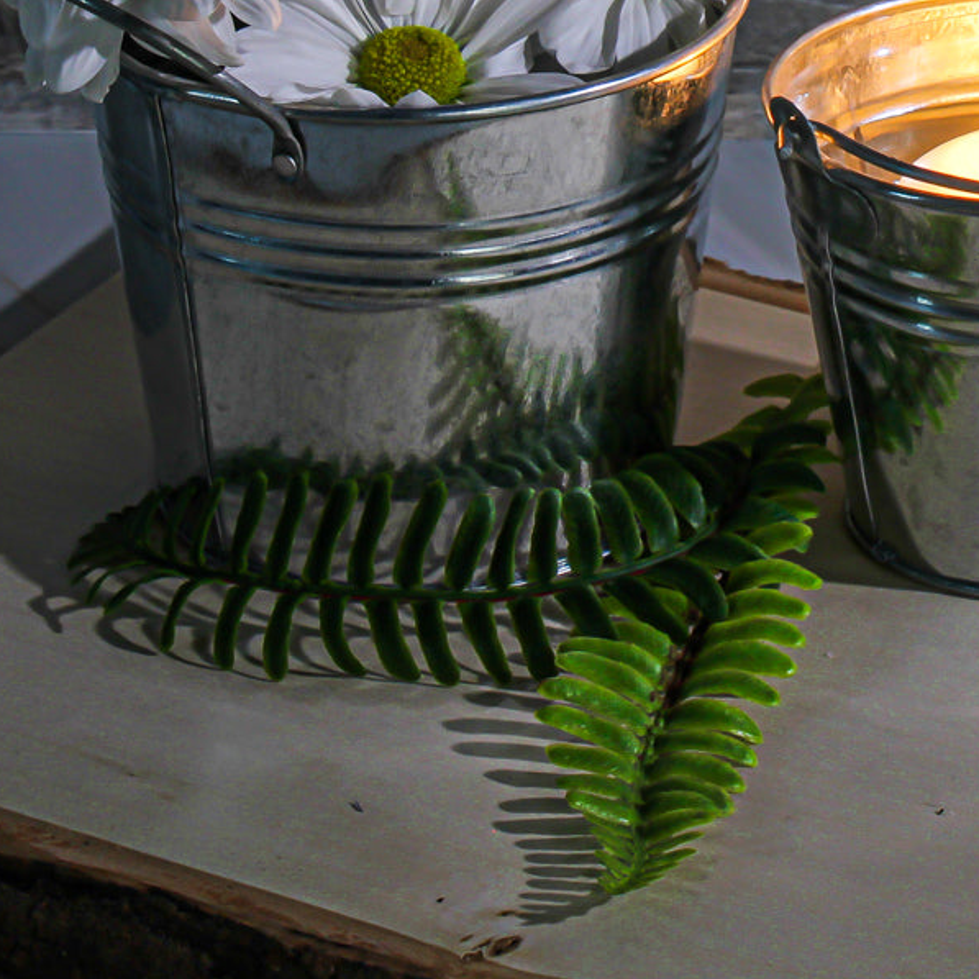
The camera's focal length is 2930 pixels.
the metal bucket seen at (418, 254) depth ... 52.1 centimetres.
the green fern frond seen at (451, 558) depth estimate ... 54.0 centimetres.
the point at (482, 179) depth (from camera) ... 51.5 centimetres.
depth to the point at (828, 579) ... 56.6 centimetres.
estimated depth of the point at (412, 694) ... 53.5 centimetres.
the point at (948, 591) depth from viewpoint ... 56.2 centimetres.
